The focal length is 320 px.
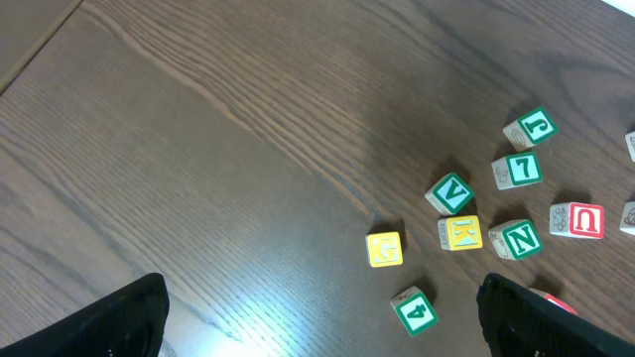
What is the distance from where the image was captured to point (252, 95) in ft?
1.22

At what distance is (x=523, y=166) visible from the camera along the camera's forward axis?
30.8 cm

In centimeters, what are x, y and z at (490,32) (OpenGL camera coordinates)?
(19.5, 16.8, -36.5)

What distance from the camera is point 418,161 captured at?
346 millimetres

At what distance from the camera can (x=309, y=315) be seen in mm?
329

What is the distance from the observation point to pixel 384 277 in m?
0.33

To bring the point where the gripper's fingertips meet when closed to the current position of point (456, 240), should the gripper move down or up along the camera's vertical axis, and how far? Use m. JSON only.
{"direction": "down", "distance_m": 0.024}

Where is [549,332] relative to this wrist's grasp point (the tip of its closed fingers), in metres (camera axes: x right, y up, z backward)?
(0.049, 0.001, 0.028)

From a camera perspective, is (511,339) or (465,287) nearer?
(511,339)

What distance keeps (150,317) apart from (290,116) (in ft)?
0.98

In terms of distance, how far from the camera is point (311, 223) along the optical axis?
1.127 feet

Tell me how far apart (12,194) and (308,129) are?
356 mm

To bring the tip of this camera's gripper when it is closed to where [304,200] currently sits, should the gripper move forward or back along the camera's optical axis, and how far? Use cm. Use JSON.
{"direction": "forward", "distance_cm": 25.3}

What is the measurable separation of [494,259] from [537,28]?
0.26m

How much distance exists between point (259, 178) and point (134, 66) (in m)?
0.21

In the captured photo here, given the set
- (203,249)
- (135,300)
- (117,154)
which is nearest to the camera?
(135,300)

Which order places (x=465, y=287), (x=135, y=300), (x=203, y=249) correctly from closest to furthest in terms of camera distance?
(x=135, y=300)
(x=465, y=287)
(x=203, y=249)

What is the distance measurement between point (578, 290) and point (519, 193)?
10.7cm

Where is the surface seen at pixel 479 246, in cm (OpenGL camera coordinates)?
(14.9, -6.3, -30.0)

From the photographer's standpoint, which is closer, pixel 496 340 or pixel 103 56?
pixel 496 340

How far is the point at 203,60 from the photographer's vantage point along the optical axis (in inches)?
15.13

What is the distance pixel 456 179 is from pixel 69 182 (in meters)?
0.43

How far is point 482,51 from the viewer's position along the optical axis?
1.186 ft

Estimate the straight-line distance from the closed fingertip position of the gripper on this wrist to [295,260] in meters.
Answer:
0.25

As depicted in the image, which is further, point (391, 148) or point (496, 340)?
point (391, 148)

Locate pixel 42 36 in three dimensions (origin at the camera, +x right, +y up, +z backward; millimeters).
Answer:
(-351, 181, -404)

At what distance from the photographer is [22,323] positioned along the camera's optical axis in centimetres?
34.9
